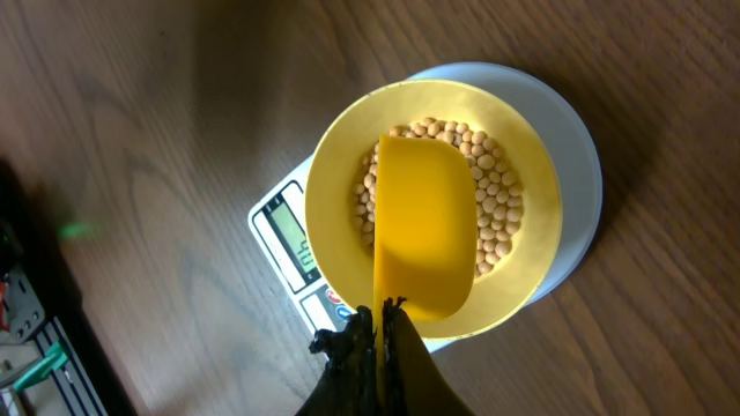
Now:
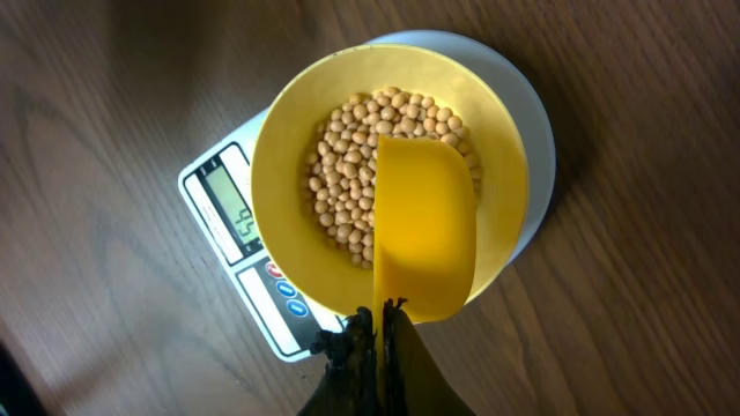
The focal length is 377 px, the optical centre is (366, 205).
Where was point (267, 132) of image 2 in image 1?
[317, 165]
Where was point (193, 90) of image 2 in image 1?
[259, 139]
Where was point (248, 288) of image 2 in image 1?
[310, 314]
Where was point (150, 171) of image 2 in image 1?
[226, 212]
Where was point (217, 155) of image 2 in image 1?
[280, 193]
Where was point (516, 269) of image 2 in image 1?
[574, 286]
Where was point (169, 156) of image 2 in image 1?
[240, 197]
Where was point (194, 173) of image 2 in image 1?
[261, 211]
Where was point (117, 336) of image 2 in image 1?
[201, 362]
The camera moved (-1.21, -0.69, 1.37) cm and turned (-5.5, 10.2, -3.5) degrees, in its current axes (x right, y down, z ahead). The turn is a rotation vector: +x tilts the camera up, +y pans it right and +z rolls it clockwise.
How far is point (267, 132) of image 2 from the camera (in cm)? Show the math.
In image 1: (317, 165)
Lens distortion: small
Without the rotation = (317, 165) rotated by (5.5, -10.2, 3.5) degrees = (249, 120)
Parallax in x = 249 − 267 = -18 px
Pixels from centre = 249 − 366 = -117 px
Depth = (focal length × move right − pixels from centre × move ahead) / parallax = (377 × (-1.21) − (-117) × 1.37) / (-18) = (-456.17 − (-160.29)) / (-18) = -295.88 / (-18) = 16.4 cm
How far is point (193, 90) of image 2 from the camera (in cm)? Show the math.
In image 1: (259, 139)
Lens distortion: small
Without the rotation = (259, 139) rotated by (5.5, -10.2, 3.5) degrees = (184, 85)
Parallax in x = 184 − 193 = -9 px, too small to triangulate
Depth by eye ≈ 25.6 cm
